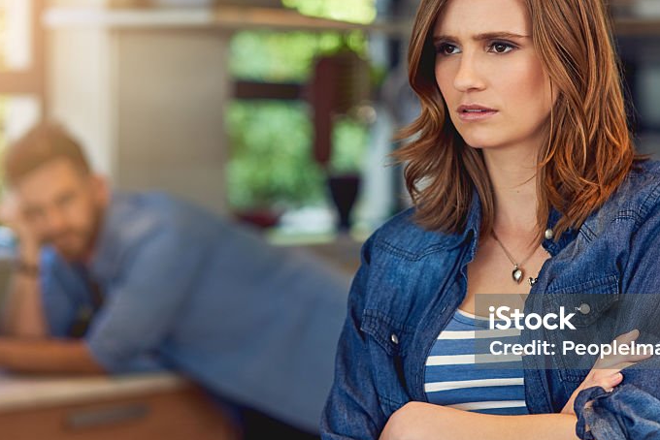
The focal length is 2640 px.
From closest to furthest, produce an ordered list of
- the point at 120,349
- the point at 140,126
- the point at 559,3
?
the point at 559,3 < the point at 120,349 < the point at 140,126

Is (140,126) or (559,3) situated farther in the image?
(140,126)

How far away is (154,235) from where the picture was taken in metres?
5.68

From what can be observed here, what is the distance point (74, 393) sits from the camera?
17.9ft

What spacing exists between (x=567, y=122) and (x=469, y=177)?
0.25 metres

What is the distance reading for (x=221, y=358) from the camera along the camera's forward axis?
579 cm

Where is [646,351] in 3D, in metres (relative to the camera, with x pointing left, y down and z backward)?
(-0.28, 0.12, -2.33)

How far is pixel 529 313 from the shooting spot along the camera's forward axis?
2.53m

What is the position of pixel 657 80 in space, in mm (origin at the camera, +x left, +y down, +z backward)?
(-999, -425, -8032)

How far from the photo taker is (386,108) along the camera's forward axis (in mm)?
7964

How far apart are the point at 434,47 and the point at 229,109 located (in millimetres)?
4733

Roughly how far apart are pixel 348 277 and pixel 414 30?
151 inches

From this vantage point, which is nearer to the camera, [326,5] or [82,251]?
[82,251]

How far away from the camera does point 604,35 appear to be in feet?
8.29

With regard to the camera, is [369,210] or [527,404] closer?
[527,404]

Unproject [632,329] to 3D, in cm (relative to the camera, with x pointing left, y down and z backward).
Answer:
(-27, 10, -237)

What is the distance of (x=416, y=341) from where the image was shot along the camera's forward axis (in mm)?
2653

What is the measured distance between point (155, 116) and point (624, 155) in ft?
14.6

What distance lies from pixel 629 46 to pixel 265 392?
2700mm

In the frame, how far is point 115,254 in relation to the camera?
5.72m

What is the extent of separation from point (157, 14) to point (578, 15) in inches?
159

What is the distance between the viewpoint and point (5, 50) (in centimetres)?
700

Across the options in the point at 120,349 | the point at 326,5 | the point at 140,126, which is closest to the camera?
the point at 120,349
